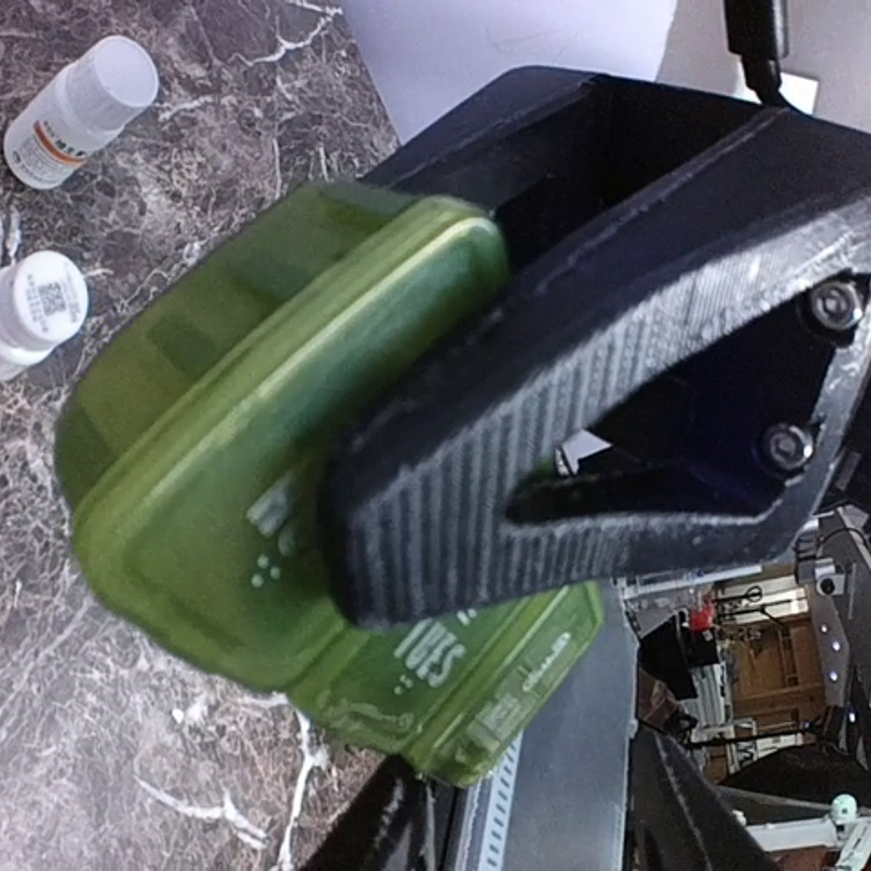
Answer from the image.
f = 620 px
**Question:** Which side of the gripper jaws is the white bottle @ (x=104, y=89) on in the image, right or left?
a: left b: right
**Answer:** a: left

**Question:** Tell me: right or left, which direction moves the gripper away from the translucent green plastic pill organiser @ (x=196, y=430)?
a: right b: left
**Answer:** a: right

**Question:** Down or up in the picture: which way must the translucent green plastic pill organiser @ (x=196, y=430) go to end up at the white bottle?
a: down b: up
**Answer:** b: up

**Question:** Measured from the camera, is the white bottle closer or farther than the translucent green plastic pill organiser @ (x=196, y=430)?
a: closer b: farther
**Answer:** b: farther

